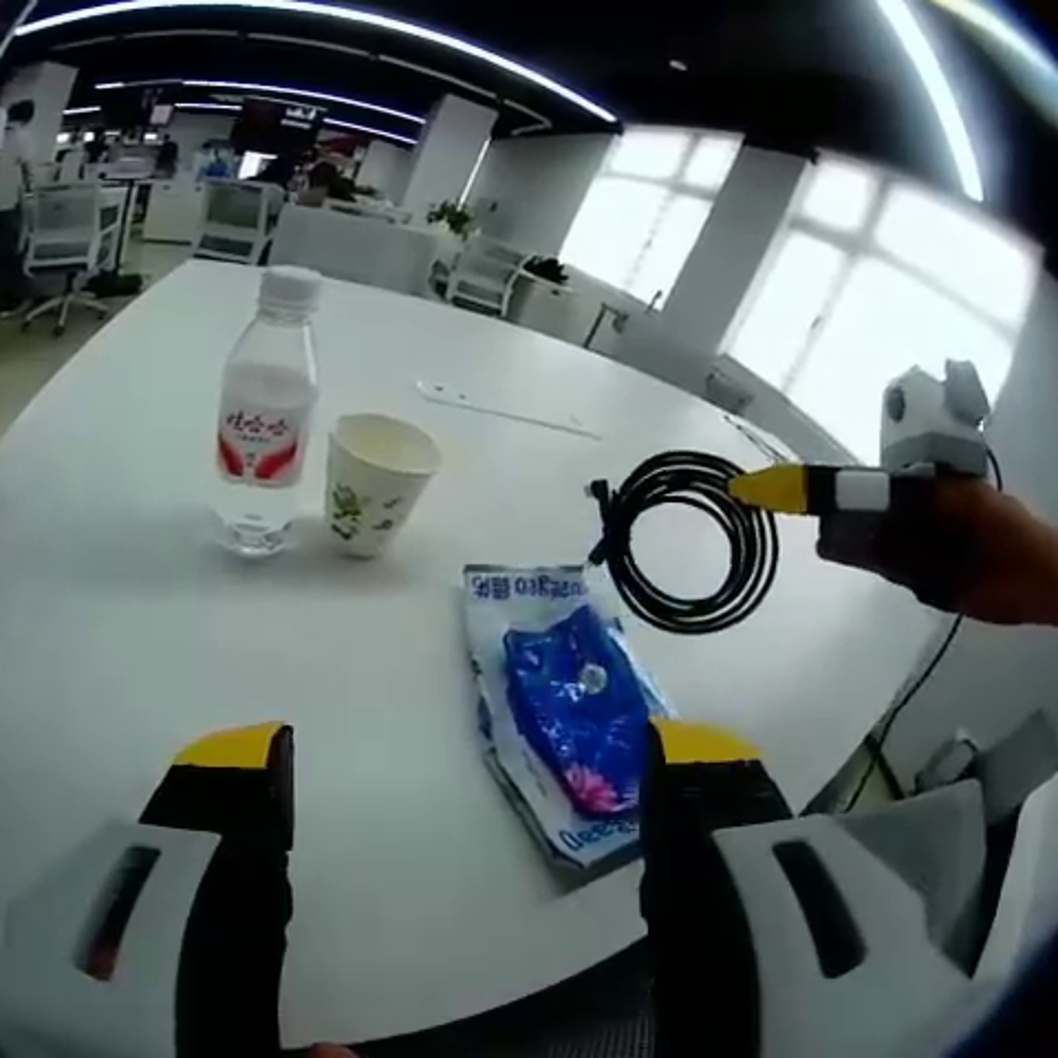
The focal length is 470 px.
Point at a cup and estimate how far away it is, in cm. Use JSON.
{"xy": [378, 490], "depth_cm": 27.6}
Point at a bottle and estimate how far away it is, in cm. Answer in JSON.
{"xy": [270, 373], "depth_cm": 20.8}
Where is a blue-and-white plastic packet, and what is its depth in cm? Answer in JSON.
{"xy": [569, 699], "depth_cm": 26.1}
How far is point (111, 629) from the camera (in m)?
0.20
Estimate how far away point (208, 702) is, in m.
0.20
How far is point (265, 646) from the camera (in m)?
0.23
